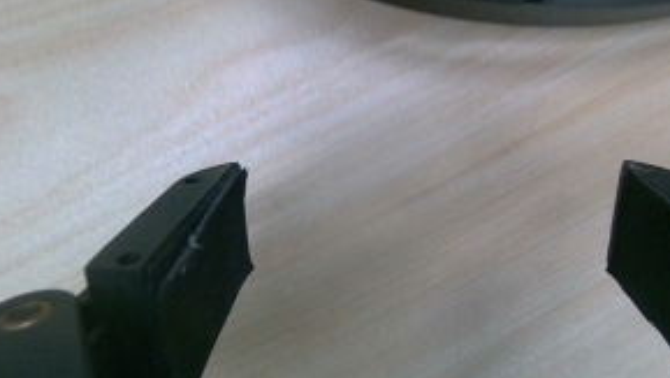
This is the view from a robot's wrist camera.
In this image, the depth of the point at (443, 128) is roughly 13.6cm.
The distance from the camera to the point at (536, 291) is 13.8cm.
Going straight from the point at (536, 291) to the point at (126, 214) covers 11.0cm.
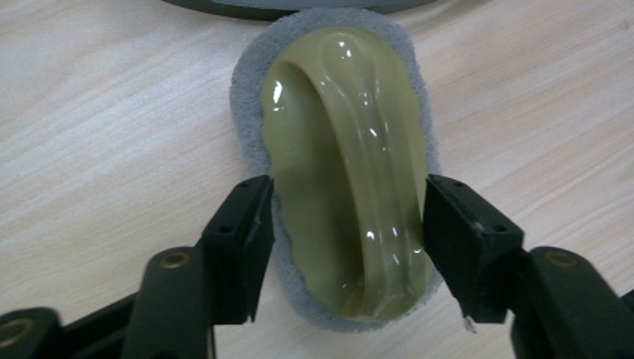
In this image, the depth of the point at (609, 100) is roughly 17.8cm.
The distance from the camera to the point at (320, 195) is 10.3cm.
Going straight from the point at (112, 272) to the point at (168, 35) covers 10.7cm.
